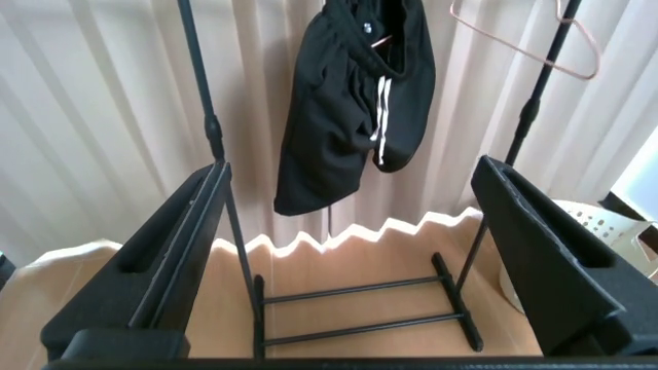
**Question:** Is the point at (250, 210) or the point at (407, 15) the nearer one?
**Answer:** The point at (407, 15) sits closer.

**Question:** what is distance of the point at (206, 150) to the camera
Measure in cm.
**Answer:** 117.1 cm or so.

**Question:** Find the distance between the point at (293, 143) and the camera. Measure in cm.
**Answer:** It's about 60.9 cm away.

**Question:** what is distance of the point at (467, 148) to the camera
Measure in cm.
**Answer:** Maybe 132.3 cm.

**Question:** Compute the depth of the point at (521, 41) in camera coordinates. Measure in cm.
**Answer:** Depth: 106.7 cm.

